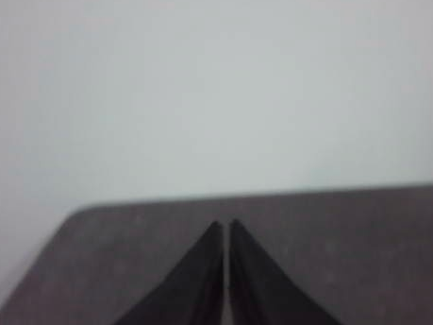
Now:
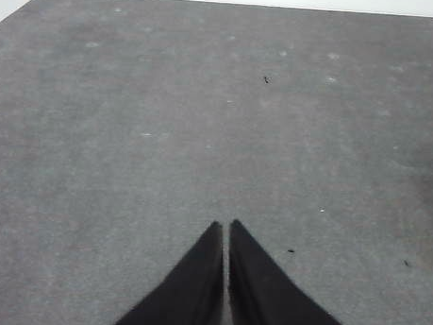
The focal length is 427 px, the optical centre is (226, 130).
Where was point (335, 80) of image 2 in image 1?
[333, 279]
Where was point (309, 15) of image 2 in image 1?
[304, 199]
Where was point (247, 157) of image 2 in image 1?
out of view
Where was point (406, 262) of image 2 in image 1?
out of view
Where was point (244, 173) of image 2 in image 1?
out of view
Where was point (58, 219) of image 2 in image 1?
out of view
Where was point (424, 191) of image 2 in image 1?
out of view
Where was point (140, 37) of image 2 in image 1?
[160, 250]
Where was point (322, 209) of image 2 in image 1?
out of view
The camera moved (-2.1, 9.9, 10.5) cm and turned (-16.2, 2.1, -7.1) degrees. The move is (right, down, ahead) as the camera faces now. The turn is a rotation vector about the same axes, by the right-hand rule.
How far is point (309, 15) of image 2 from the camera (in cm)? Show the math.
In image 1: (304, 199)
Lens distortion: small
With the camera's turn undone = (304, 199) rotated by (16.2, -2.1, 7.1) degrees = (286, 86)
Disparity in y = 86 − 15 = 71 px
Pixels from centre = 86 − 130 = -44 px
Depth = (focal length × move down − pixels from centre × move ahead) / disparity = (427 × 9.9 − (-44) × 10.5) / 71 = (4227.3 − (-462)) / 71 = 4689.3 / 71 = 66.0 cm
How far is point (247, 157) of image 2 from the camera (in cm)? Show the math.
In image 1: out of view, so can't triangulate
Depth by eye ≈ 35.0 cm
